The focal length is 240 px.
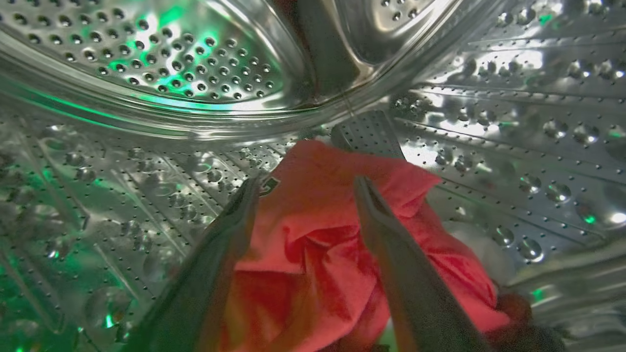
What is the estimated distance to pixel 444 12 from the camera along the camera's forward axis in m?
0.244

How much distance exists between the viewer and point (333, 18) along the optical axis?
0.772 feet

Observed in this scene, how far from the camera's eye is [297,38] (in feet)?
0.826

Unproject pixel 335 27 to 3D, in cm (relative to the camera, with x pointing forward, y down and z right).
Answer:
(24.5, -14.7, 2.4)

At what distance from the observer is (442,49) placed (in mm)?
264

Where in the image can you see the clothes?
(317,244)

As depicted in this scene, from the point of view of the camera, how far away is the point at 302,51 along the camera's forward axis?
10.40 inches

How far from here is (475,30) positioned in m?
0.241

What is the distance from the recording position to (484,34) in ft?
0.782

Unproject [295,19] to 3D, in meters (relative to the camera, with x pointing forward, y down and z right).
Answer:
(0.234, -0.148, -0.016)

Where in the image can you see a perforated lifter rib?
(367, 132)

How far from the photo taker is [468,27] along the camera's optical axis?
0.797 feet
